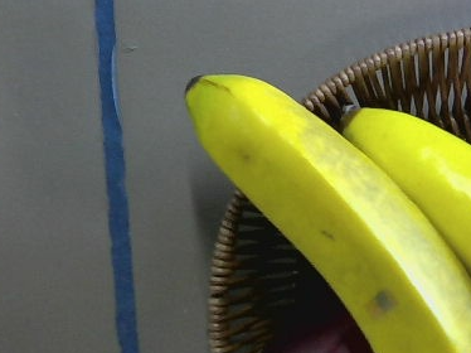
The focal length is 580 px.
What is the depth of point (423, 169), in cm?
21.6
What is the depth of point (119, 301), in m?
0.281
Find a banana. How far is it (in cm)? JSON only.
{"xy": [417, 306], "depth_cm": 18.4}
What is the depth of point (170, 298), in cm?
28.2
